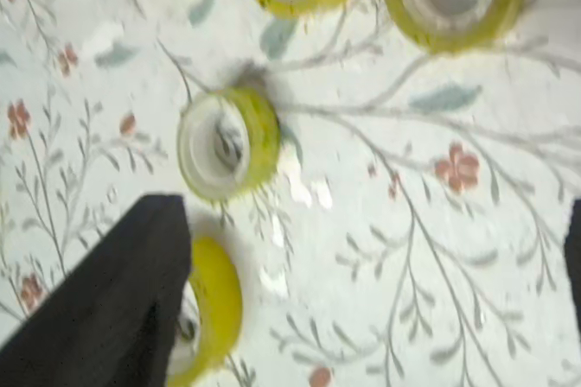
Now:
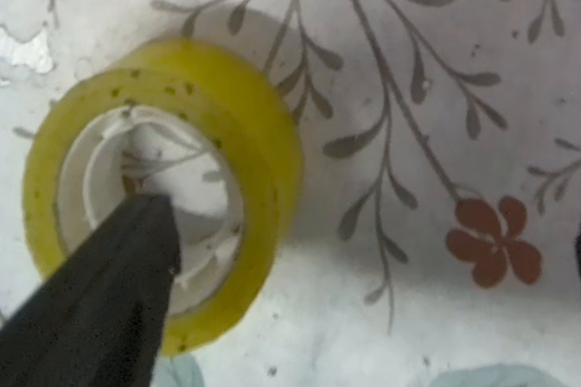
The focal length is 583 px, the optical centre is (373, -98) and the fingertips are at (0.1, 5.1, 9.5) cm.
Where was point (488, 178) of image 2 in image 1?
[525, 385]
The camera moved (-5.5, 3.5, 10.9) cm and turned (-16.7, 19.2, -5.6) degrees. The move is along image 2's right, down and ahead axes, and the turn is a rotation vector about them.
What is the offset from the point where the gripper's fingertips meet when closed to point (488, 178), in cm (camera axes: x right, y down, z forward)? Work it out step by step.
Match in image 1: (525, 385)
Lens distortion: small
Without the rotation = (525, 385) rotated by (16.7, -19.2, 5.6) degrees = (285, 145)
Disparity in x = 285 − 488 = -203 px
Pixels from centre = 285 − 373 = -88 px
Depth = (focal length × move right − pixels from centre × move ahead) ÷ disparity = (583 × (-5.5) − (-88) × 10.9) ÷ (-203) = (-3206.5 − (-959.2)) ÷ (-203) = -2247.3 ÷ (-203) = 11.1 cm
Right of the camera ≈ 2.2 cm
Down from the camera ≈ 4.9 cm
Offset = (right, down, depth) − fingertips = (2.2, 4.9, 11.1) − (0.1, 5.1, 9.5) = (2.1, -0.2, 1.6) cm
Between the fingers? no
